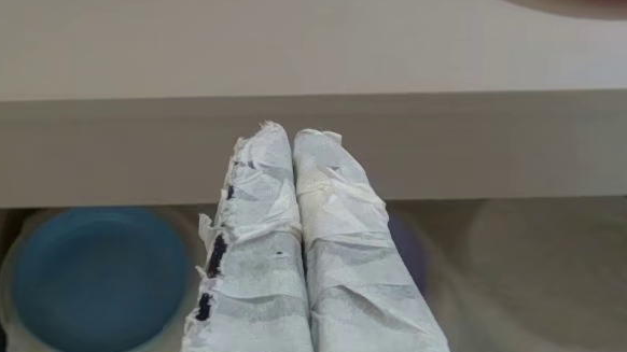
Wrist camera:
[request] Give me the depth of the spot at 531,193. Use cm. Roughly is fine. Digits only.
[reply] 44
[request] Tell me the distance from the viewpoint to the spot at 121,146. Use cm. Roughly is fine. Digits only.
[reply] 38
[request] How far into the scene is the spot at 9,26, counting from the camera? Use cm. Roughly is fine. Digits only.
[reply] 39
